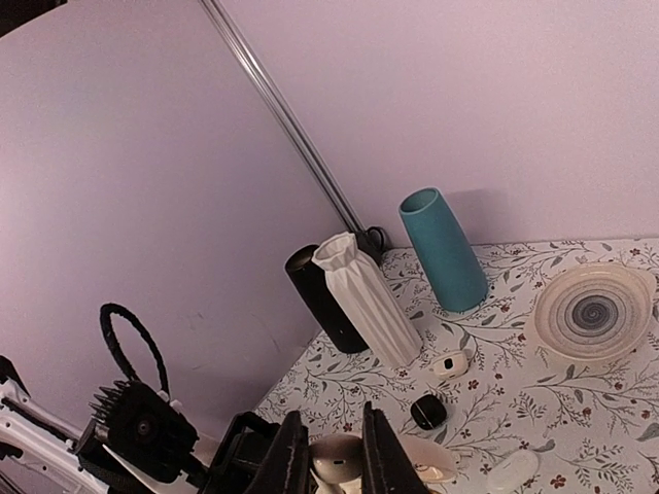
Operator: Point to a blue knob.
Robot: I don't see the blue knob anywhere in the frame.
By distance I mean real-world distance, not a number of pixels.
Operator: What's the as-the-crow-flies distance from pixel [89, 27] to pixel [560, 307]? Tell me briefly.
Robot: My estimate is 1014 mm.
Operator: Find a white oval pebble. Give the pixel, then the depth in mm.
Robot: [512, 471], 296 mm
